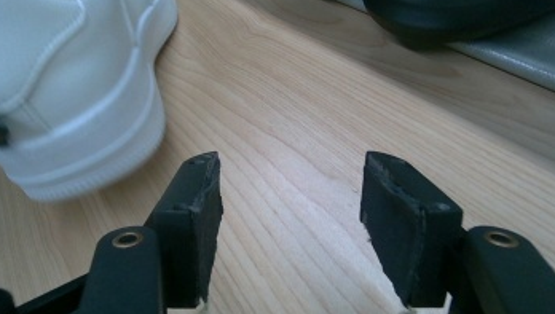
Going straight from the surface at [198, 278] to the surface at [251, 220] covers ten centimetres.
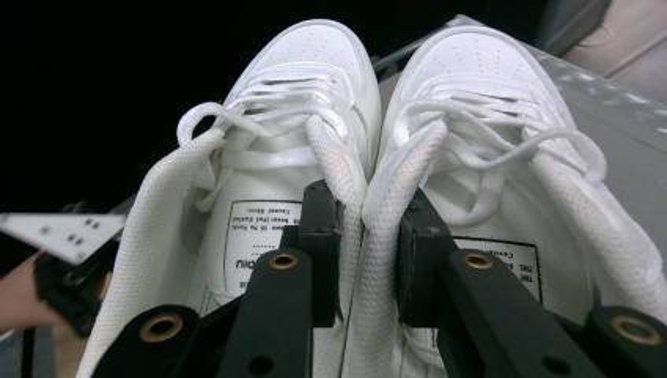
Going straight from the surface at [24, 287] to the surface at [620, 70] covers two hundred centimetres.
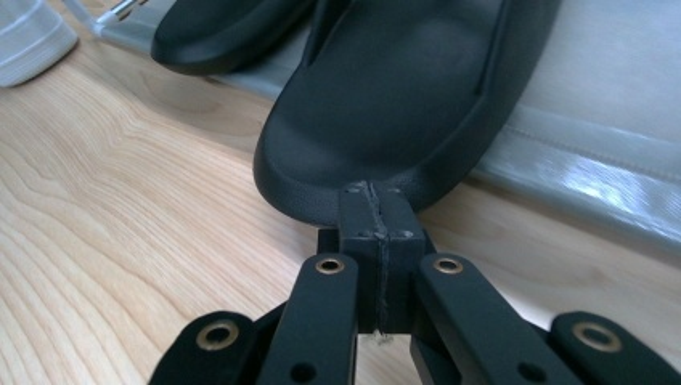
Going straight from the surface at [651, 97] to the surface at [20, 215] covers thirty-three centimetres.
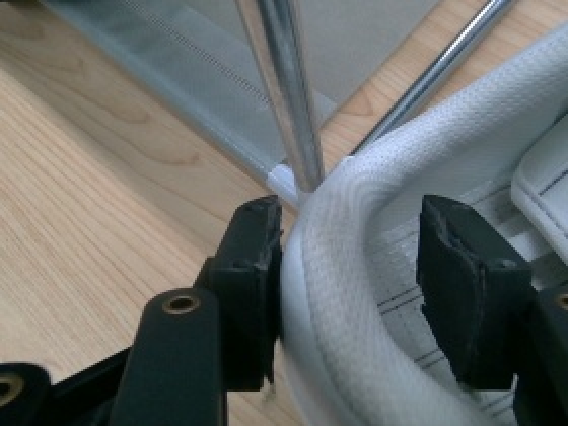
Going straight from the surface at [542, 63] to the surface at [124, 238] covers sixteen centimetres.
